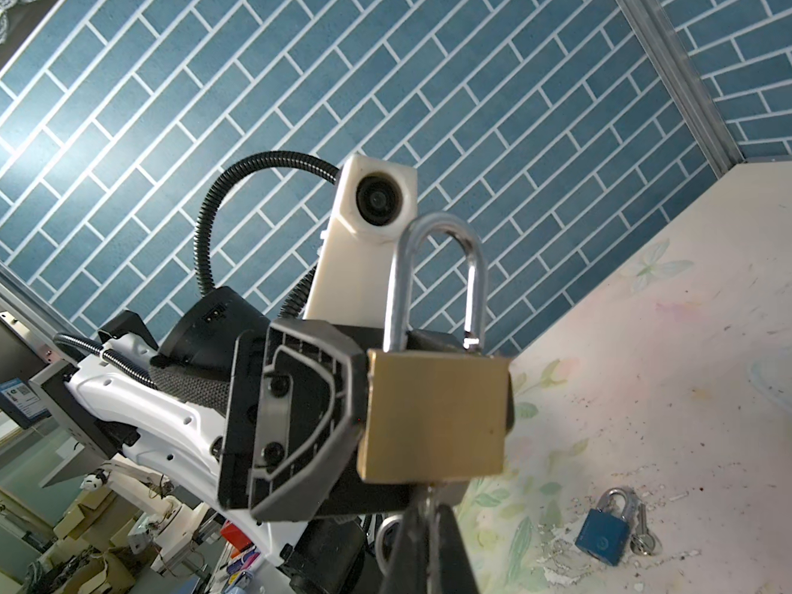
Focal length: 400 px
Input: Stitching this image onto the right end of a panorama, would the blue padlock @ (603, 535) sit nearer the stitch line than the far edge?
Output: no
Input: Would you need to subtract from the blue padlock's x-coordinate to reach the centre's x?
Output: yes
